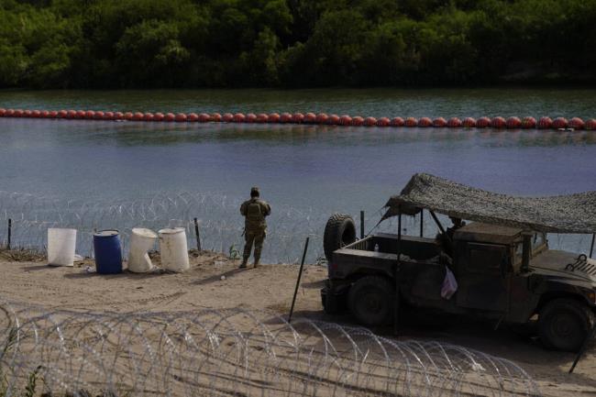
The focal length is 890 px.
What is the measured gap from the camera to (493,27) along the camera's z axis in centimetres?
7519

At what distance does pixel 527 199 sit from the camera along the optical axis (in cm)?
1484

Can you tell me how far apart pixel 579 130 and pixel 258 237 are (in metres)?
27.9

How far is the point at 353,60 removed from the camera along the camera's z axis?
78875mm

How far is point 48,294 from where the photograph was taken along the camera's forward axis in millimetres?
16297

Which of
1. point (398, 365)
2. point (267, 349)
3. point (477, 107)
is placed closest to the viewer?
point (267, 349)

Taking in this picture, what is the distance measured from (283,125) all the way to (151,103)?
73.8ft

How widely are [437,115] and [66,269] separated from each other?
3682cm

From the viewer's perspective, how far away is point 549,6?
76.0m

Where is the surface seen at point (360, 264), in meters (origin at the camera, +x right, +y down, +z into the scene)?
(0.99, 1.04, 13.95)

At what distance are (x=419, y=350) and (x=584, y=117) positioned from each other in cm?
3799

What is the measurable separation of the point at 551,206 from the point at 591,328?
2350mm

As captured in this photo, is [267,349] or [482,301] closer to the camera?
[267,349]

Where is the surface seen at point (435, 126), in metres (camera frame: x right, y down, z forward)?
(6.98, -3.66, 45.00)

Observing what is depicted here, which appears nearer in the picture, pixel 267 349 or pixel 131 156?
pixel 267 349

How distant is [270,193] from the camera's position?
28.4 m

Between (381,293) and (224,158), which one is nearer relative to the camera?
(381,293)

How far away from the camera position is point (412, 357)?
1260cm

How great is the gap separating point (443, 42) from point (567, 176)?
154ft

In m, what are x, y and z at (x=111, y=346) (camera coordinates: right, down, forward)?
(-2.62, 2.07, 12.50)

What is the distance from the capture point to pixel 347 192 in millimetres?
28234

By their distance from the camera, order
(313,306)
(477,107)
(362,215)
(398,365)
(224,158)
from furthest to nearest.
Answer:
(477,107) > (224,158) > (362,215) > (313,306) > (398,365)

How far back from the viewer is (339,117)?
47438 mm
